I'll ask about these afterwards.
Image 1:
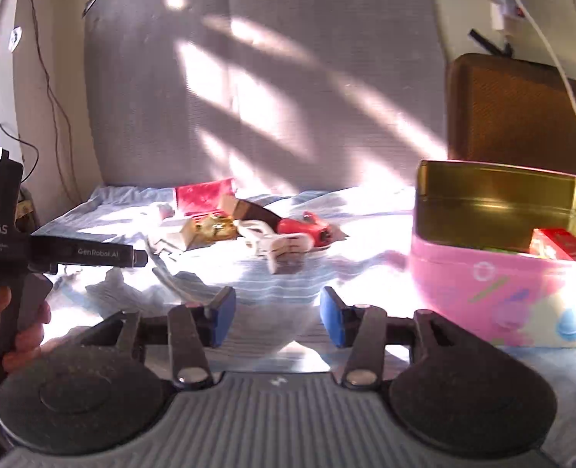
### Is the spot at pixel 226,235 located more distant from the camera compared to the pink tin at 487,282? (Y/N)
Y.

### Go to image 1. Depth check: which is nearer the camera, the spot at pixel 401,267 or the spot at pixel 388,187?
spot at pixel 401,267

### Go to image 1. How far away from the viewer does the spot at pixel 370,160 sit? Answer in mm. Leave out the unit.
422

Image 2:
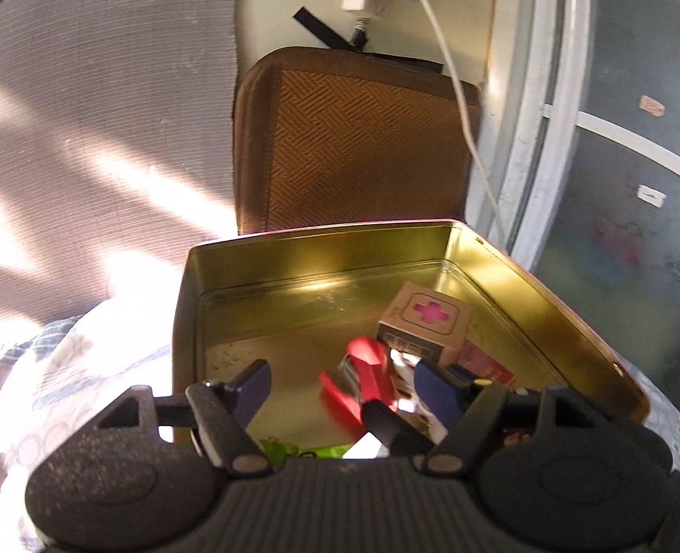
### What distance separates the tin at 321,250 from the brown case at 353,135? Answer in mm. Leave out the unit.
130

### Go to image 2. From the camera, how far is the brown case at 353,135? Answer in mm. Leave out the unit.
332

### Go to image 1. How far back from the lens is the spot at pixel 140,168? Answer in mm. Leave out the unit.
527

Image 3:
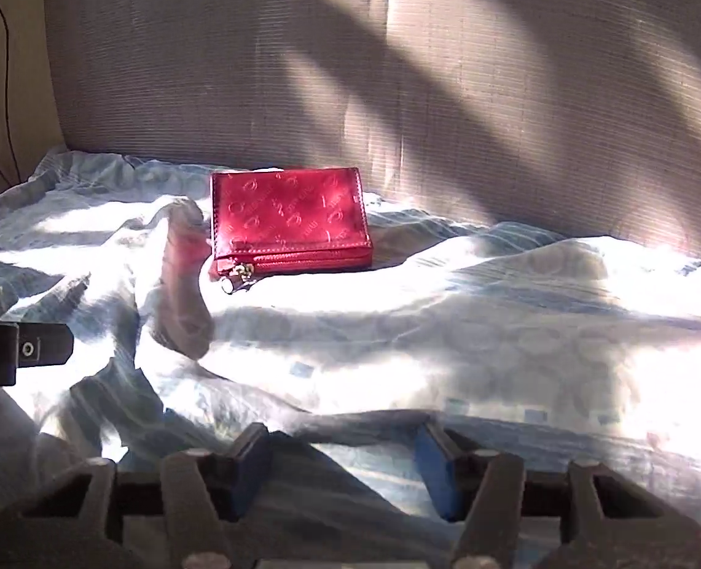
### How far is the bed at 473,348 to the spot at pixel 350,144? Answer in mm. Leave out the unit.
207

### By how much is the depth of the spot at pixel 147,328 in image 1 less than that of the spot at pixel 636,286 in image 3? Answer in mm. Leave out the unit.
178

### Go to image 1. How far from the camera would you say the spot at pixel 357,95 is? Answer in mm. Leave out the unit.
384

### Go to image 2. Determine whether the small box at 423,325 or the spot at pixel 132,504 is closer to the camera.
spot at pixel 132,504

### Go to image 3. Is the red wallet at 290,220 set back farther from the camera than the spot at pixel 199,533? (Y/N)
Y.

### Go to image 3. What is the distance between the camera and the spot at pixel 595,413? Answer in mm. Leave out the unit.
159

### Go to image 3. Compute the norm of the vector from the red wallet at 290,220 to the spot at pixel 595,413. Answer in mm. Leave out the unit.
190

